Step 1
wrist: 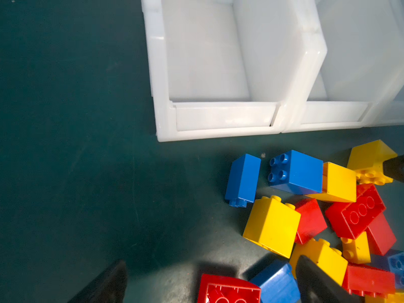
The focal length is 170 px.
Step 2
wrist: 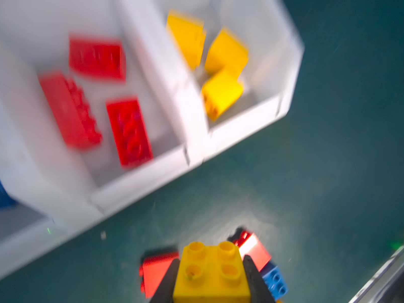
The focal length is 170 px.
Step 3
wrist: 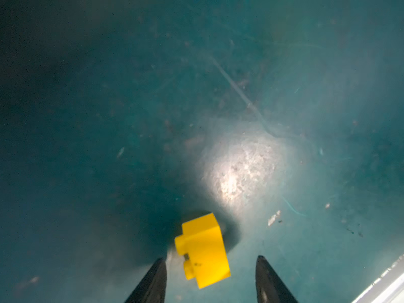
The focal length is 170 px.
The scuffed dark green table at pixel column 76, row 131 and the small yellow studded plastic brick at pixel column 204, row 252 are 83 mm apart.
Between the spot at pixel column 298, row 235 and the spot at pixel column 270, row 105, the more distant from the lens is the spot at pixel column 298, row 235.
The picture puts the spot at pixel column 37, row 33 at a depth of 74 mm.
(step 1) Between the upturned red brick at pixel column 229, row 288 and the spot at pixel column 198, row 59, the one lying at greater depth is the spot at pixel column 198, row 59.
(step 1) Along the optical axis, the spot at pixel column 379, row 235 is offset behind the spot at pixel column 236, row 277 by 33 mm.
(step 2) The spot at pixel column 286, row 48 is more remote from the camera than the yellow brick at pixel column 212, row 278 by 91 mm.
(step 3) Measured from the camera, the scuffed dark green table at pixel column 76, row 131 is 82 mm away.
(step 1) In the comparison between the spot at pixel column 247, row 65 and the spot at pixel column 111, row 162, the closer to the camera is the spot at pixel column 111, row 162.
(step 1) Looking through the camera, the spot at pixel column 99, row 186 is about 145 mm away.
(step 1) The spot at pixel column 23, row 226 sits 128 mm from the camera.
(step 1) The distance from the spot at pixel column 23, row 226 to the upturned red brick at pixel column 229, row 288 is 162 mm.
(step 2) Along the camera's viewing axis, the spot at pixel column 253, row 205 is 215 mm out.
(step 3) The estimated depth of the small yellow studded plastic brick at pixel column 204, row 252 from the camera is 86 mm.
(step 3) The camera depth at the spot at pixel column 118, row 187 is 90 mm.
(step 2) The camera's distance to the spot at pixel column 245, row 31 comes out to 202 mm.
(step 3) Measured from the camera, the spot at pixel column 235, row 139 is 96 mm away.
